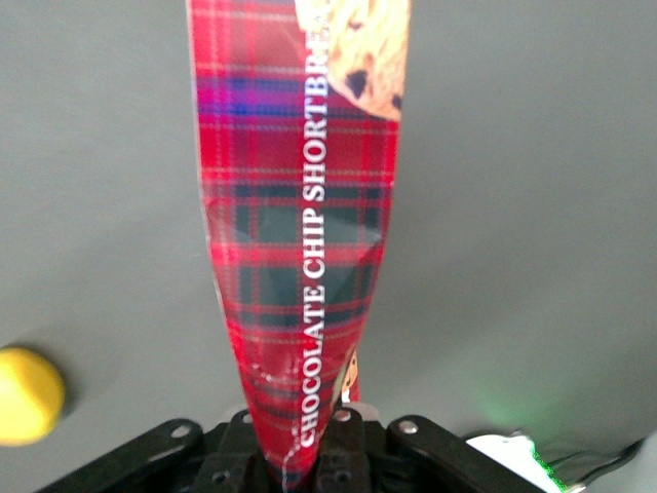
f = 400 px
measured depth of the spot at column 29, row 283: 32.6 centimeters.
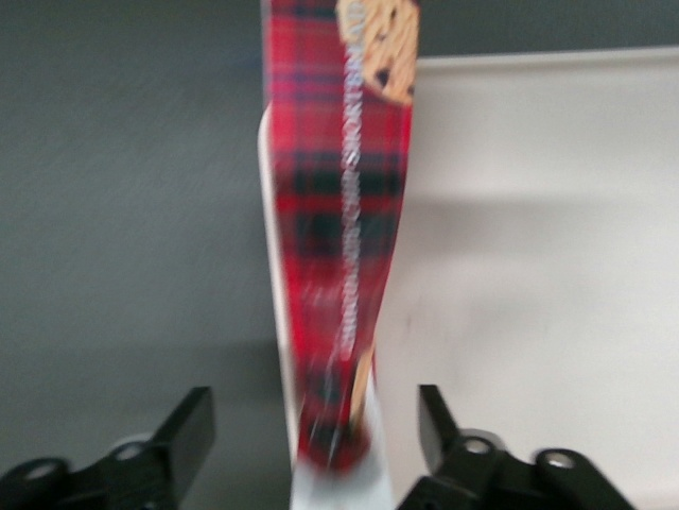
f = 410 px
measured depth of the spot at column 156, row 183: 20.5 centimeters.
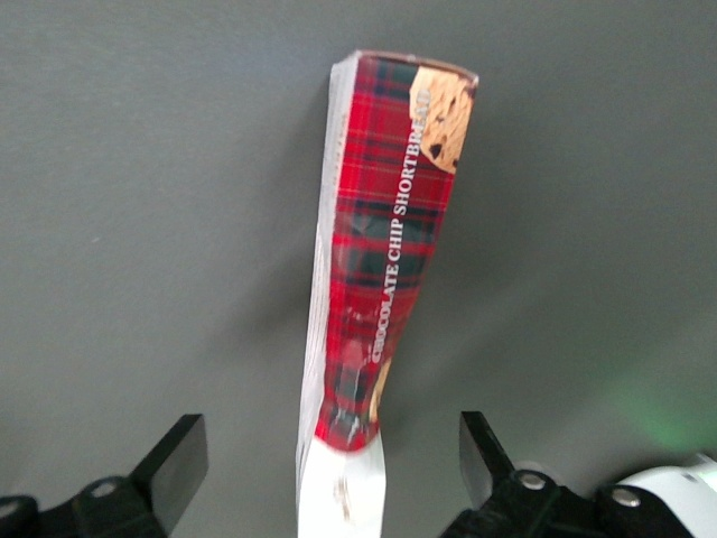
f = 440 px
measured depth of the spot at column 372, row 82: 14.1 centimeters.
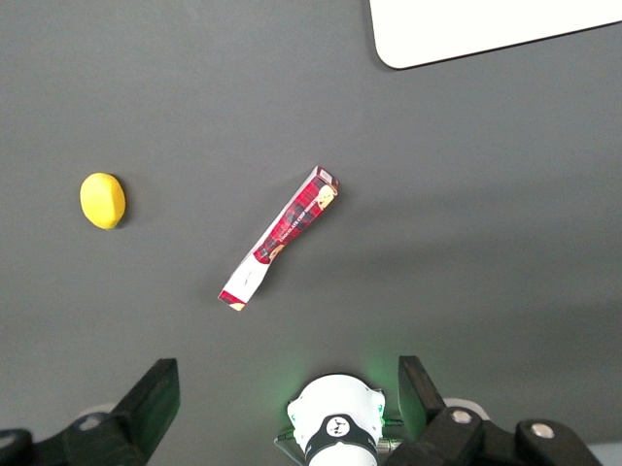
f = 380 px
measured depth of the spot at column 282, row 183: 59.3 centimeters.
